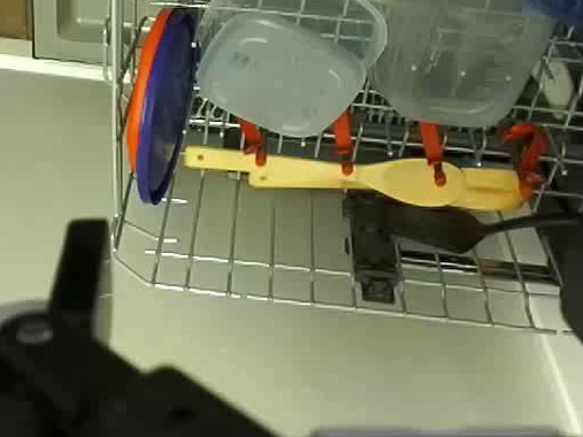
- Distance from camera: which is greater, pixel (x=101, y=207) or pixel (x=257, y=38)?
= pixel (x=101, y=207)
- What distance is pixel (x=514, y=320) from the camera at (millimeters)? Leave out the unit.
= 912
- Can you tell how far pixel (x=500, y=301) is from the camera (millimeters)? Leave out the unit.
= 918
